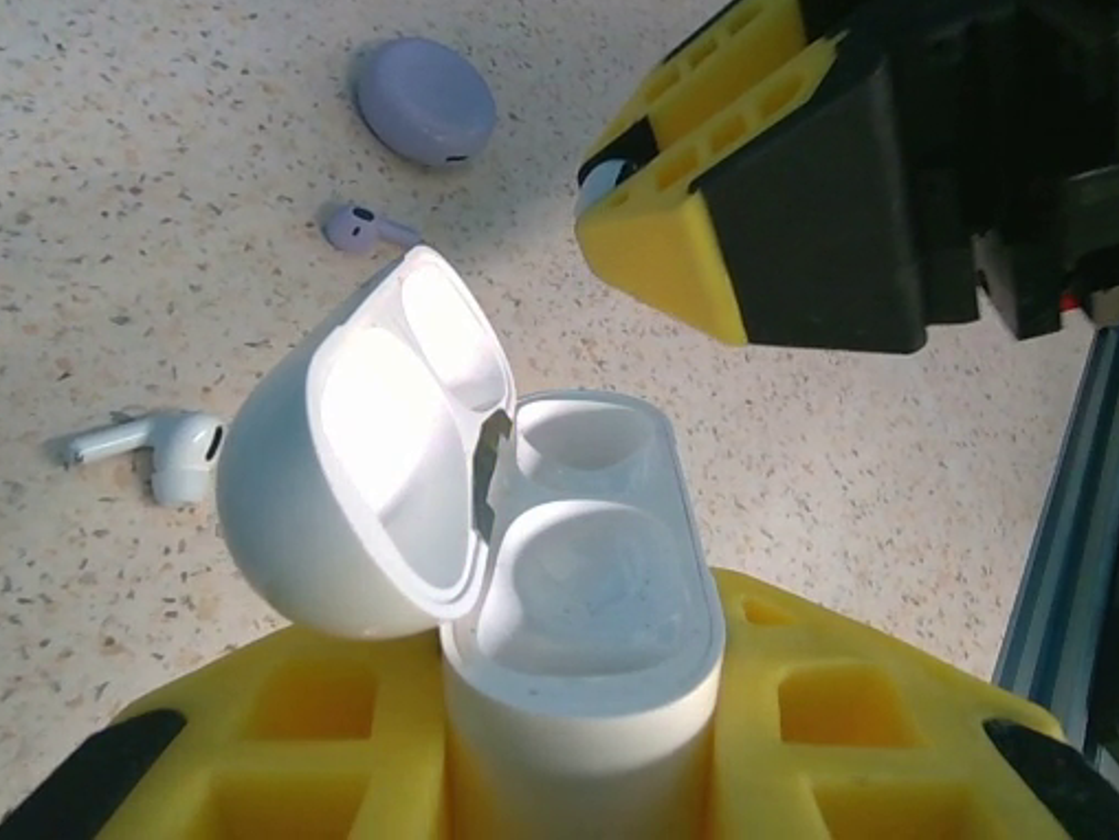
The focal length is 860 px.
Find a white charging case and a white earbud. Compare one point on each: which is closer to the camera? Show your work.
White charging case: at (399, 498), depth ≈ 6.5 cm
White earbud: at (183, 438), depth ≈ 19.6 cm
Comparison: 6.5 < 19.6
Closer: white charging case
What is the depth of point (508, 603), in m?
0.067
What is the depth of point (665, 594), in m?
0.068
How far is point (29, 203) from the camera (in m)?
0.216
